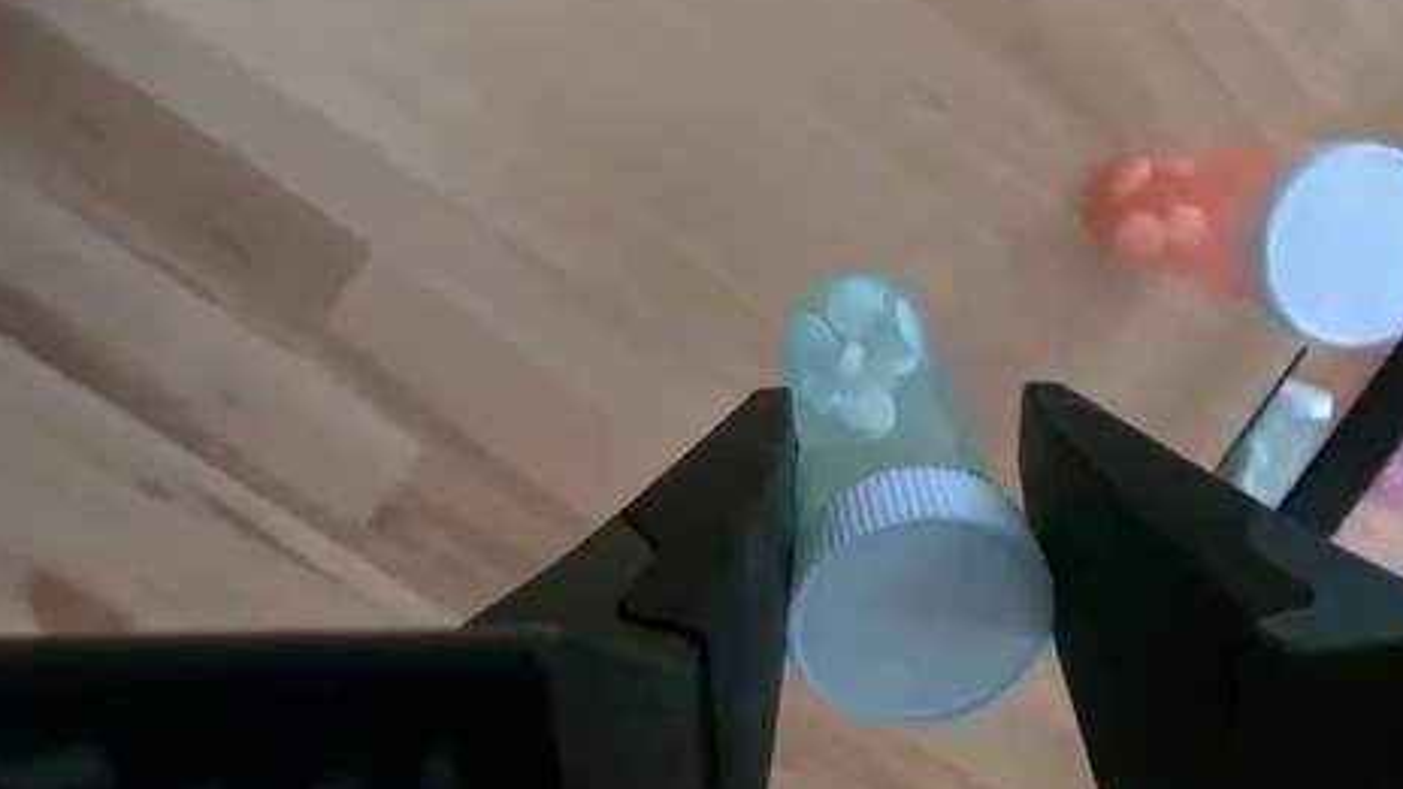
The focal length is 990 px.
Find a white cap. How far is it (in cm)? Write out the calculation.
Pixel: (923, 594)
Endpoints: (793, 595), (1050, 595)
Apparent size = 1050 − 793 = 257 px
Real size ≈ 2.3 cm
Distance = focal length × real size / apparent size = 990 × 2.3 / 257 = 8.9 cm
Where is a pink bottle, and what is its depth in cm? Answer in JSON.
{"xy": [1307, 231], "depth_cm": 12.0}
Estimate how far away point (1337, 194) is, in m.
0.119
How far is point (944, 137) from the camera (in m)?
0.173
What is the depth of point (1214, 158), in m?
0.162
